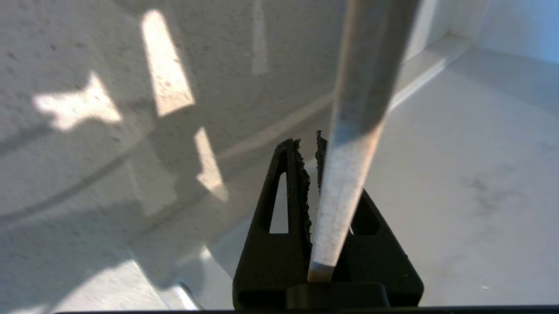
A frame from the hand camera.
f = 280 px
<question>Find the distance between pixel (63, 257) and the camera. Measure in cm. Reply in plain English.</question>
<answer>The estimated depth of pixel (63, 257) from the camera is 19.3 centimeters.</answer>
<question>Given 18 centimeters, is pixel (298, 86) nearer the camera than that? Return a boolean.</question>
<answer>False</answer>
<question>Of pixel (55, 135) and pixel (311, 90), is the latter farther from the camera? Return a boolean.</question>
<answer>True</answer>
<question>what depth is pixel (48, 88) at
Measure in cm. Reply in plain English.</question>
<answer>Seen from the camera, pixel (48, 88) lies at a depth of 14.4 centimeters.</answer>
